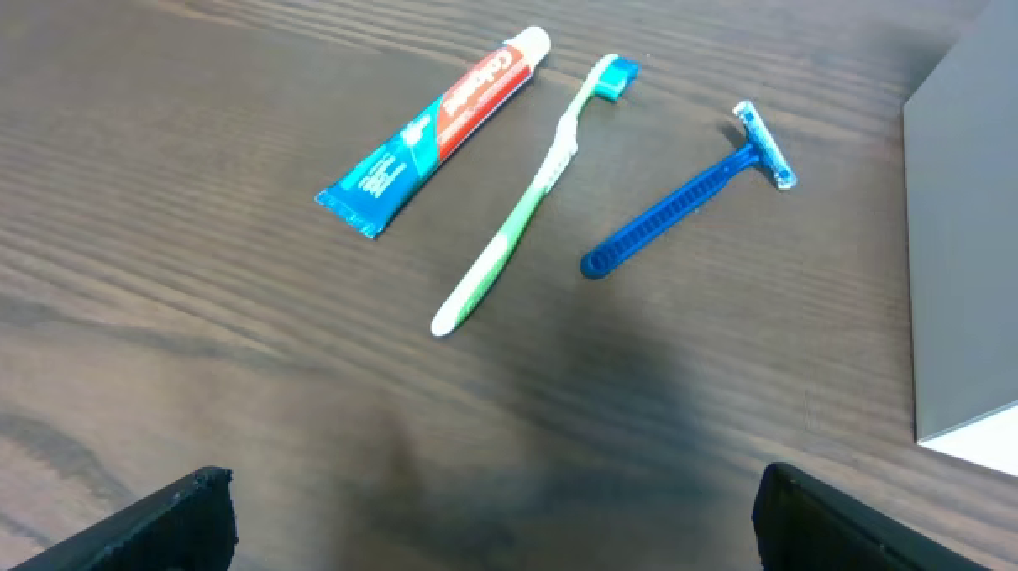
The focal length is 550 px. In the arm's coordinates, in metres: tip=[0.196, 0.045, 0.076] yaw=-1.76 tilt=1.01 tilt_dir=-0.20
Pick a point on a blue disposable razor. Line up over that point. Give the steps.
Blue disposable razor: at (758, 151)
Where the gripper would land: (473, 559)
Offset right in the image ≈ 0.127 m
Offset up in the image ≈ 0.169 m
Image right, in the arm's axes = (cos(yaw), sin(yaw)) = (cos(-1.76), sin(-1.76)) = (-0.188, -0.982)
Image up, in the arm's axes = (-sin(yaw), cos(yaw)) = (0.982, -0.188)
Move = offset right × image right + offset up × image up = 0.127 × (-0.188, -0.982) + 0.169 × (0.982, -0.188) = (0.142, -0.156) m
Goal = tip + move = (0.196, 0.045) + (0.142, -0.156) = (0.338, -0.111) m
Length of the move = √(0.142² + (-0.156)²) = 0.211 m
Already lined up (within 0.02 m)? 0.211 ≥ 0.02, so no
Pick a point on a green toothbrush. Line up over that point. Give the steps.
Green toothbrush: at (612, 73)
Where the gripper would land: (473, 559)
Offset right in the image ≈ 0.066 m
Offset up in the image ≈ 0.221 m
Image right, in the arm's axes = (cos(yaw), sin(yaw)) = (cos(-1.76), sin(-1.76)) = (-0.188, -0.982)
Image up, in the arm's axes = (-sin(yaw), cos(yaw)) = (0.982, -0.188)
Move = offset right × image right + offset up × image up = 0.066 × (-0.188, -0.982) + 0.221 × (0.982, -0.188) = (0.205, -0.106) m
Goal = tip + move = (0.196, 0.045) + (0.205, -0.106) = (0.401, -0.061) m
Length of the move = √(0.205² + (-0.106)²) = 0.231 m
Already lined up (within 0.02 m)? 0.231 ≥ 0.02, so no
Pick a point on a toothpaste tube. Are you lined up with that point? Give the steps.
Toothpaste tube: at (382, 183)
Where the gripper would land: (473, 559)
Offset right in the image ≈ -0.042 m
Offset up in the image ≈ 0.145 m
Image right, in the arm's axes = (cos(yaw), sin(yaw)) = (cos(-1.76), sin(-1.76)) = (-0.188, -0.982)
Image up, in the arm's axes = (-sin(yaw), cos(yaw)) = (0.982, -0.188)
Move = offset right × image right + offset up × image up = -0.042 × (-0.188, -0.982) + 0.145 × (0.982, -0.188) = (0.150, 0.014) m
Goal = tip + move = (0.196, 0.045) + (0.150, 0.014) = (0.346, 0.059) m
Length of the move = √(0.150² + 0.014²) = 0.151 m
Lined up (within 0.02 m)? 0.151 ≥ 0.02, so no
